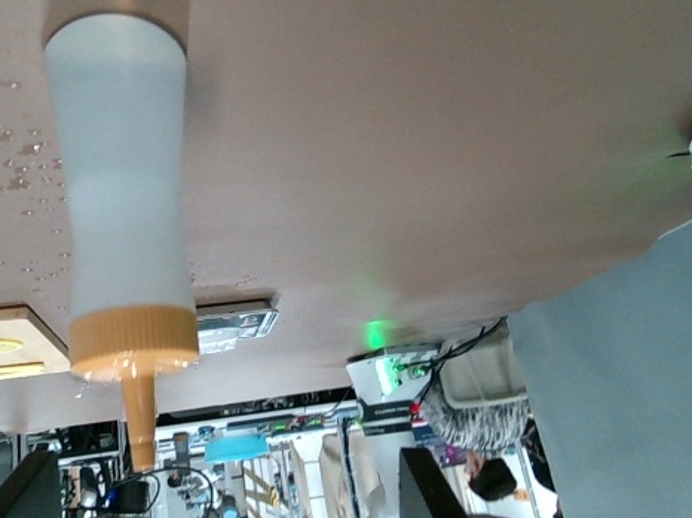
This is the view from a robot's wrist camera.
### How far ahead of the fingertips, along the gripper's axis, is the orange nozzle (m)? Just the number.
0.073

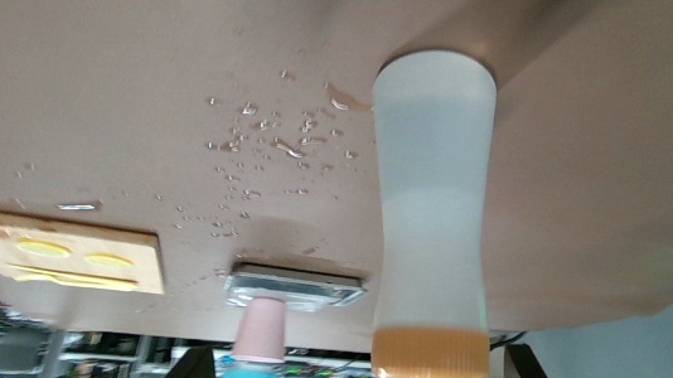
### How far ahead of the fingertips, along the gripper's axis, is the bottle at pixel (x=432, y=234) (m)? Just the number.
0.068

